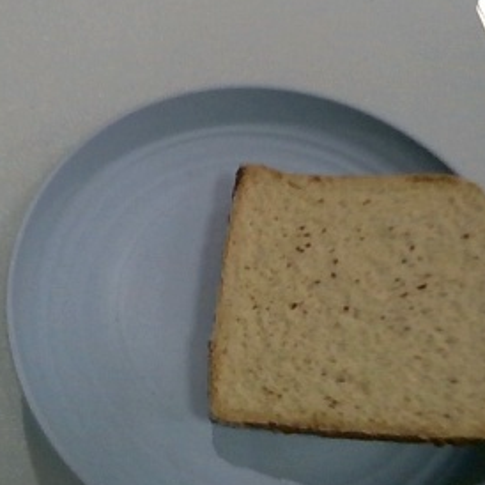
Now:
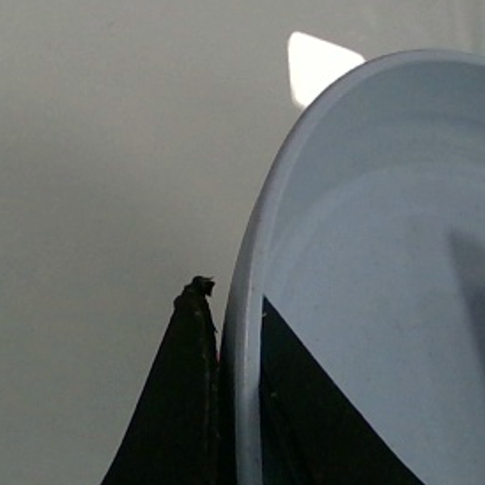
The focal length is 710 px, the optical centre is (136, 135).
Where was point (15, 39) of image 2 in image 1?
[287, 40]
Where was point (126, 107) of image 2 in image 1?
[424, 69]
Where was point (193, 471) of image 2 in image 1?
on the gripper
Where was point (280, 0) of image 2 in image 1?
out of view
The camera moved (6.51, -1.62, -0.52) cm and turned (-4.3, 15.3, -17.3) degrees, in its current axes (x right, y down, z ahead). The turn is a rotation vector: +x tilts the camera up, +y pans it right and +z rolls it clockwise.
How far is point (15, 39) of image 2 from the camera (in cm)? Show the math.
In image 1: (287, 40)
Lens distortion: small
Corrected for the turn = (287, 40) rotated by (4.3, -15.3, 17.3) degrees = (127, 9)
Disparity in x = 127 - 15 = 112 px
Pixels from centre = 127 - 136 = -9 px
Depth = (focal length · move right - pixels from centre · move ahead) / disparity = (710 · 6.51 - (-9) · (-0.52)) / 112 = (4622.1 - 4.68) / 112 = 4617.42 / 112 = 41.2 cm
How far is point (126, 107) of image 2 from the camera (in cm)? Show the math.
In image 1: (424, 69)
Lens distortion: small
Corrected for the turn = (424, 69) rotated by (4.3, -15.3, 17.3) degrees = (238, 78)
Disparity in x = 238 - 126 = 112 px
Pixels from centre = 238 - 136 = 102 px
Depth = (focal length · move right - pixels from centre · move ahead) / disparity = (710 · 6.51 - 102 · (-0.52)) / 112 = (4622.1 - (-53.04)) / 112 = 4675.14 / 112 = 41.7 cm
